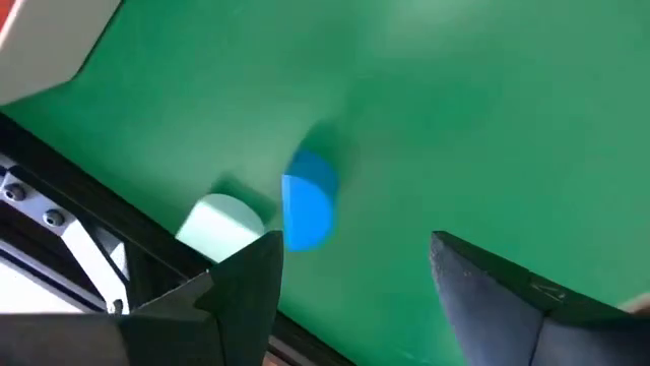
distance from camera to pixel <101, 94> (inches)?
From where the picture was taken, pixel <101, 94> is about 6 in away.
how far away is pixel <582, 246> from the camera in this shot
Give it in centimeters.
Along the camera's viewing axis, pixel <582, 246> is 18 cm out.
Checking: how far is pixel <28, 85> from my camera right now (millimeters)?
Pixel <28, 85> is at a depth of 135 mm.
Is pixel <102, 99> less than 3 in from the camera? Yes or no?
No.
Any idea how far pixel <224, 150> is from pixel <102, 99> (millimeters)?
In the real scene, pixel <224, 150> and pixel <102, 99> are separated by 63 mm, point to point.
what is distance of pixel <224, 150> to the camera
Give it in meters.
Along the camera's viewing axis, pixel <224, 150> is 0.17 m out.
